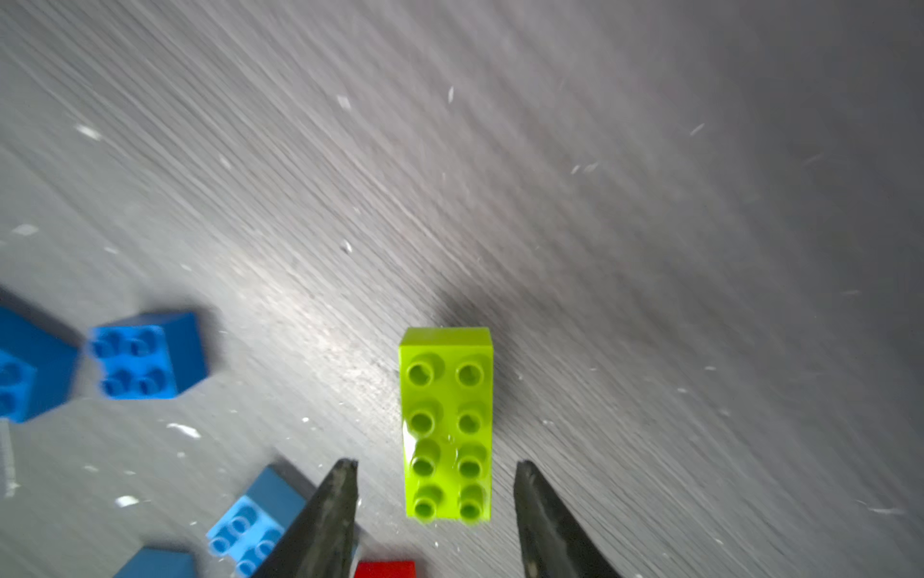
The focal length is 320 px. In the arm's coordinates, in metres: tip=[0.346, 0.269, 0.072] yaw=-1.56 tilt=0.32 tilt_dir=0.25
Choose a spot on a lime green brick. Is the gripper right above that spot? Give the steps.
Lime green brick: at (446, 426)
Going straight down, the gripper lands at: (456, 444)
Error right in the picture ~ -0.004 m
Error up in the picture ~ 0.007 m
Picture right, in the arm's axes = (cos(yaw), sin(yaw)) = (cos(-1.56), sin(-1.56)) = (0.011, -1.000)
Picture up, in the arm's axes = (-sin(yaw), cos(yaw)) = (1.000, 0.011)
Move = error right * picture right + error up * picture up = -0.004 * (0.011, -1.000) + 0.007 * (1.000, 0.011) = (0.007, 0.004) m
New position = tip + move = (0.346, 0.269) + (0.007, 0.004) = (0.353, 0.273) m
Length of the move = sqrt(0.007**2 + 0.004**2) = 0.008 m
Lined up (within 0.02 m)? 0.008 < 0.02, so yes
